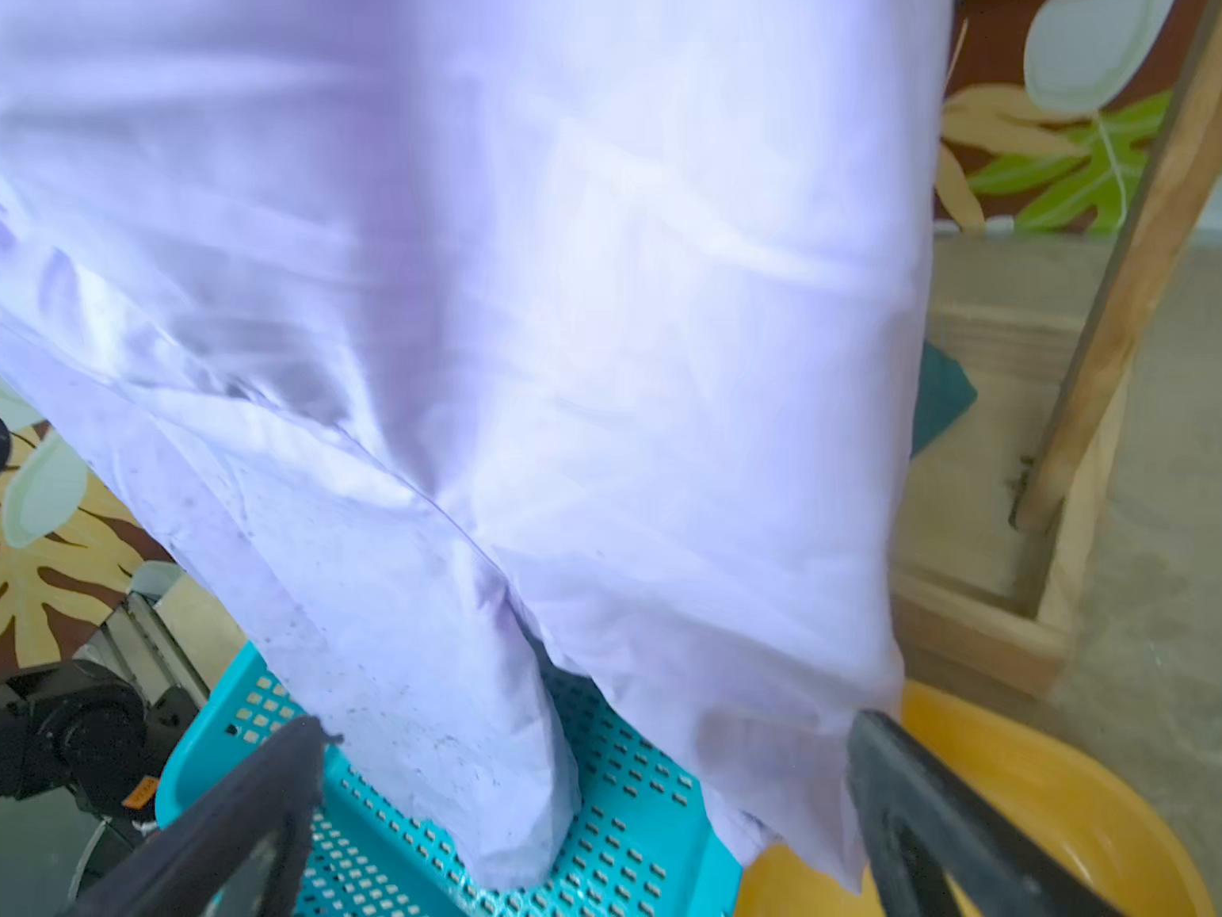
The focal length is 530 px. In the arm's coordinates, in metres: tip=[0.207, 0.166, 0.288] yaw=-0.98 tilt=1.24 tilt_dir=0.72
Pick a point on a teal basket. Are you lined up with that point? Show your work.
Teal basket: pixel (646, 862)
Spot straight below the gripper: (764, 901)
Offset right in the image ≈ -0.065 m
Offset up in the image ≈ 0.018 m
Image right, in the arm's axes = (cos(yaw), sin(yaw)) = (cos(-0.98), sin(-0.98)) = (0.557, -0.830)
Image up, in the arm's axes = (-sin(yaw), cos(yaw)) = (0.830, 0.557)
Move = offset right × image right + offset up × image up = -0.065 × (0.557, -0.830) + 0.018 × (0.830, 0.557) = (-0.021, 0.064) m
New position = tip + move = (0.207, 0.166) + (-0.021, 0.064) = (0.186, 0.230) m
Distance to move = √((-0.021)² + 0.064²) = 0.067 m
Lined up (within 0.02 m)? 0.067 ≥ 0.02, so no
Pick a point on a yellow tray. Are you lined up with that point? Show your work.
Yellow tray: pixel (1042, 783)
Spot straight below the gripper: (764, 901)
Offset right in the image ≈ 0.137 m
Offset up in the image ≈ 0.036 m
Image right, in the arm's axes = (cos(yaw), sin(yaw)) = (cos(-0.98), sin(-0.98)) = (0.557, -0.830)
Image up, in the arm's axes = (-sin(yaw), cos(yaw)) = (0.830, 0.557)
Move = offset right × image right + offset up × image up = 0.137 × (0.557, -0.830) + 0.036 × (0.830, 0.557) = (0.106, -0.094) m
New position = tip + move = (0.207, 0.166) + (0.106, -0.094) = (0.313, 0.072) m
Distance to move = √(0.106² + (-0.094)²) = 0.142 m
Lined up (within 0.02 m)? 0.142 ≥ 0.02, so no
